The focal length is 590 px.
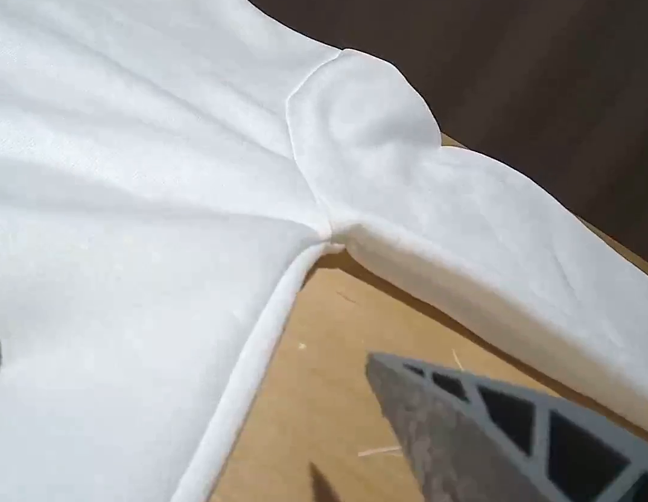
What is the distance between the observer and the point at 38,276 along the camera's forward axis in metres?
0.130

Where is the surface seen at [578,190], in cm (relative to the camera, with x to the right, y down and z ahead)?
(43.4, -9.7, 105.3)

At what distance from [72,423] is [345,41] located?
96.2 cm

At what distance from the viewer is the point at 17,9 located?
0.224 meters

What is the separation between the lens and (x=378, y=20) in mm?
963

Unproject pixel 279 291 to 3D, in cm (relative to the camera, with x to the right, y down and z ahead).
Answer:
(-1.2, 1.2, 17.3)

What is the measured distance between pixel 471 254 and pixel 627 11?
0.819m

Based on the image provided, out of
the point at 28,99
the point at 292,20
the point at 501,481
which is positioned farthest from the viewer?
the point at 292,20

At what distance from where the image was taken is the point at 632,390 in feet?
0.763

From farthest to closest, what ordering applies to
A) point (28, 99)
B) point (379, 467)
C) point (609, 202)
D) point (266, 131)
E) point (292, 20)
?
point (609, 202)
point (292, 20)
point (266, 131)
point (28, 99)
point (379, 467)

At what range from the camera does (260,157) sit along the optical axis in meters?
0.231

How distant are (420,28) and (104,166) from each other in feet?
2.903

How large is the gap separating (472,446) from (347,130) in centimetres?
23.4

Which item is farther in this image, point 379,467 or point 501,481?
point 379,467

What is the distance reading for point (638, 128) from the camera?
0.986m

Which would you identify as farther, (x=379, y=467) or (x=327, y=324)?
(x=327, y=324)

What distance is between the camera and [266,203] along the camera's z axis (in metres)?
0.206

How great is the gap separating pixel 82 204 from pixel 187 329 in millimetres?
48

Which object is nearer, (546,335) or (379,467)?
(379,467)

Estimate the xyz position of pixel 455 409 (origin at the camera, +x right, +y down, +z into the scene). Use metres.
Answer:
(0.020, 0.024, 0.094)

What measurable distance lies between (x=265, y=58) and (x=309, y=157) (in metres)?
0.104

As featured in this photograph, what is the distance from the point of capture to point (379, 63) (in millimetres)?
371

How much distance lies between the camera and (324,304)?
19.9 centimetres
